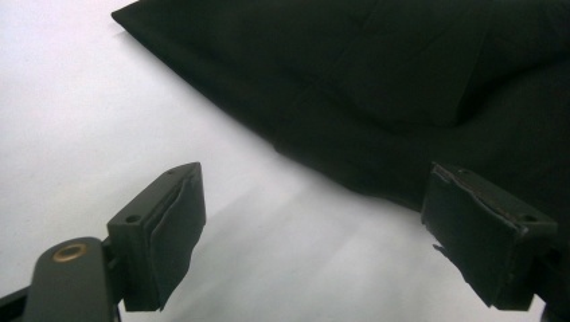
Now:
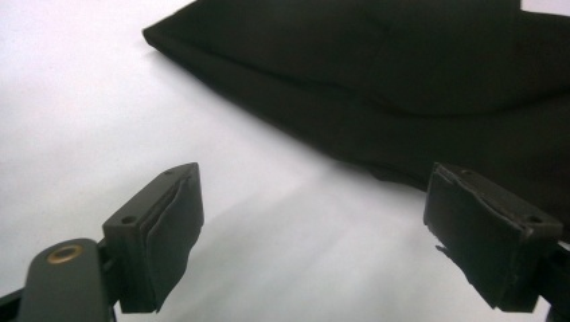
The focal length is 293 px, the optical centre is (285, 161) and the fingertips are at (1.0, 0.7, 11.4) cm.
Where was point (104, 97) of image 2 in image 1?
[83, 90]
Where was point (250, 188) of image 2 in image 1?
[242, 187]
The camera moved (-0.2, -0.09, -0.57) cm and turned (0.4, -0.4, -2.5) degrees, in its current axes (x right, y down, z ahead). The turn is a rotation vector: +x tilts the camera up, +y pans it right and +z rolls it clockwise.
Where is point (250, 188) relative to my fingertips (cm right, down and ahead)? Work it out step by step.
Match in image 1: (242, 187)
Lens distortion: small
Without the rotation = (242, 187) rotated by (-0.4, 0.4, 2.5) degrees = (243, 187)
Shift in x = 243 - 250 = -7 px, too small to triangulate
Depth: about 13.5 cm
Right of the camera = (x - centre x) * depth / focal length = (250 - 285) * 13.5 / 293 = -1.6 cm
Down from the camera = (y - centre y) * depth / focal length = (188 - 161) * 13.5 / 293 = 1.2 cm
Offset = (right, down, depth) - fingertips = (-1.6, 1.2, 13.5) - (1.0, 0.7, 11.4) = (-2.6, 0.5, 2.1) cm
Would closing now pinch that exact spot? no
